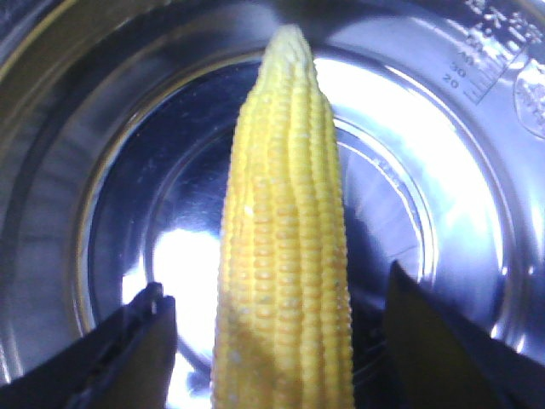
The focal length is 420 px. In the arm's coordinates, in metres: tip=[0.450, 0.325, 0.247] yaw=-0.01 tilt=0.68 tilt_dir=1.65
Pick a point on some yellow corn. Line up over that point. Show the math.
Yellow corn: at (284, 256)
Going straight down, the gripper lands at: (285, 313)
Gap right in the image ≈ 0.001 m
Gap up in the image ≈ 0.018 m
Image right, in the arm's axes = (cos(yaw), sin(yaw)) = (cos(-0.01), sin(-0.01)) = (1.000, -0.010)
Image up, in the arm's axes = (-sin(yaw), cos(yaw)) = (0.010, 1.000)
Move = gap right * image right + gap up * image up = 0.001 * (1.000, -0.010) + 0.018 * (0.010, 1.000) = (0.001, 0.018) m
Goal = tip + move = (0.450, 0.325) + (0.001, 0.018) = (0.451, 0.343) m
Length of the move = sqrt(0.001^2 + 0.018^2) = 0.018 m
Lined up before moving (within 0.02 m)? 0.018 < 0.02, so yes
